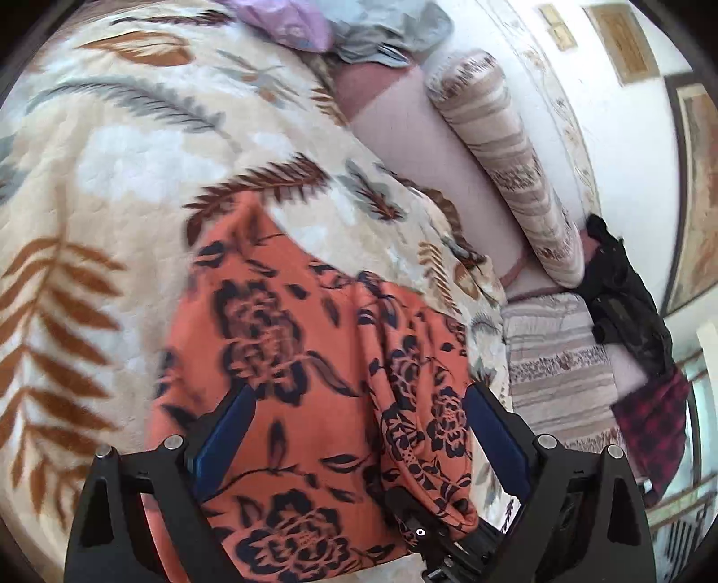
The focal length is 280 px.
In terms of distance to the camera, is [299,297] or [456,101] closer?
[299,297]

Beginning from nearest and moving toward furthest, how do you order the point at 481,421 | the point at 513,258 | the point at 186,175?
the point at 481,421 < the point at 186,175 < the point at 513,258

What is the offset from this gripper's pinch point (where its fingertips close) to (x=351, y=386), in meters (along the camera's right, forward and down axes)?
(-0.005, 0.073, 0.025)

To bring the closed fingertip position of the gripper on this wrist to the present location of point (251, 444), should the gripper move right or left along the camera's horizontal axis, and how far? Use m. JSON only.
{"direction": "left", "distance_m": 0.057}

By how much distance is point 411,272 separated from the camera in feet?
1.33

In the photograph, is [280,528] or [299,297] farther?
[299,297]

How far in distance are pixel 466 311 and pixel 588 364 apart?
0.47 meters

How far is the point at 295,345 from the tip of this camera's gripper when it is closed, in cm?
6.4

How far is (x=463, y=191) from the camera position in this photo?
0.58 metres

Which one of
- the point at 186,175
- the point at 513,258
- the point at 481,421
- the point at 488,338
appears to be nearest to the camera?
the point at 481,421

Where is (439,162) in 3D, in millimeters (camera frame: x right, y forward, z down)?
(179, 530, -320)

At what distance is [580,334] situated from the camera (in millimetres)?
643

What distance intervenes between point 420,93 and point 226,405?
24.35 inches

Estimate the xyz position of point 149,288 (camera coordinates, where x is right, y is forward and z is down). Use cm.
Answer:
(-12.3, 12.9, -1.1)

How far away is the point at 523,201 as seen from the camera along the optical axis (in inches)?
20.68

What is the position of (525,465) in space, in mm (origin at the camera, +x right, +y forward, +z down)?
(52, 63, 49)

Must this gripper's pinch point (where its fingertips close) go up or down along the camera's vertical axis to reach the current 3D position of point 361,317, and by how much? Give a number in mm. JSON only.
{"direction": "up", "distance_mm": 26}

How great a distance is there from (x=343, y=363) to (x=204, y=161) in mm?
206

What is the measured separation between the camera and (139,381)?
108 mm

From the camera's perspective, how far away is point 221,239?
14.9cm

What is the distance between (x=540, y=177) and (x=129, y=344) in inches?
28.20

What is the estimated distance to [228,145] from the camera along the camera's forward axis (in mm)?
206

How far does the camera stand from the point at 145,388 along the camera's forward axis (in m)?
0.11

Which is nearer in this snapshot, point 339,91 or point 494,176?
point 339,91

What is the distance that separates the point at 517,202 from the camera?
1.798 feet

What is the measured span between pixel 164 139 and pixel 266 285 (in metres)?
0.16

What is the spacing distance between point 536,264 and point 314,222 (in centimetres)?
87.4
